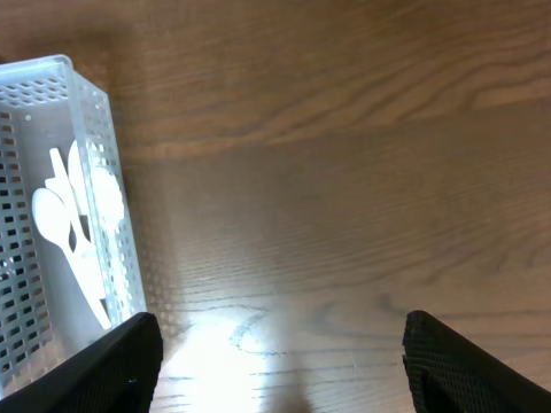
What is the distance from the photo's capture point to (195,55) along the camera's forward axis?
39.2 cm

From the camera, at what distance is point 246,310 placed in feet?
1.34

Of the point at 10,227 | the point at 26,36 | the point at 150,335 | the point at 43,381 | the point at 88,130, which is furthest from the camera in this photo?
the point at 26,36

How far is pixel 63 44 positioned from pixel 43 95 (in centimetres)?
6.7

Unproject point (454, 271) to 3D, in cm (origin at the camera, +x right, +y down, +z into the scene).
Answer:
(19.3, 7.0, 40.2)

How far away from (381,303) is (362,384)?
0.10 metres

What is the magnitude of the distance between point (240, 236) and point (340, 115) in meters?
0.17

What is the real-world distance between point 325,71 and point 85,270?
332 mm

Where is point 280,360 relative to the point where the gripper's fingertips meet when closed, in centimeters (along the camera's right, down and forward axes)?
(0.6, 13.7, 31.8)

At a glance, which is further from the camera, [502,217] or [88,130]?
[502,217]

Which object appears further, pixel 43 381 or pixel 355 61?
pixel 355 61

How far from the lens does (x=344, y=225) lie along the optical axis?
40.1 centimetres

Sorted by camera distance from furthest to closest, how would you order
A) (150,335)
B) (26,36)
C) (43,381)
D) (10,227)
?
1. (26,36)
2. (10,227)
3. (150,335)
4. (43,381)

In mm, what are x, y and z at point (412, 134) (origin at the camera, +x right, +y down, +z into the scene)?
(145, -76, 393)

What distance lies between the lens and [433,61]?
0.39 meters

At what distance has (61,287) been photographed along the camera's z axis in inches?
15.95

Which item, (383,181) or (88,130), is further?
(383,181)

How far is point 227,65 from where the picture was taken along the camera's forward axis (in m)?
0.39

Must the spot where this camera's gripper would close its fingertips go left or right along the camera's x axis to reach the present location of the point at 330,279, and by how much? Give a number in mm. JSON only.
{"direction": "right", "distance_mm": 60}

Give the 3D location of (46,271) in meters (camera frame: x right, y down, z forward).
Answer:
(-0.249, 0.071, 0.403)

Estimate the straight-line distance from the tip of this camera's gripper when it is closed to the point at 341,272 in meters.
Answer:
0.32

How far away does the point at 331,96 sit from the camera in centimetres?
39.2

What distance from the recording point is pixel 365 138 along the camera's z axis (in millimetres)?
394

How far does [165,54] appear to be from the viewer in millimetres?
393

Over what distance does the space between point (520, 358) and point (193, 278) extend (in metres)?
0.37

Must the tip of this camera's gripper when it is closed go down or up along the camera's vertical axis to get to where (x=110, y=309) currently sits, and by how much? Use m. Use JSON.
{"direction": "down", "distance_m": 0.056}

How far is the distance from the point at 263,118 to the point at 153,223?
0.538ft
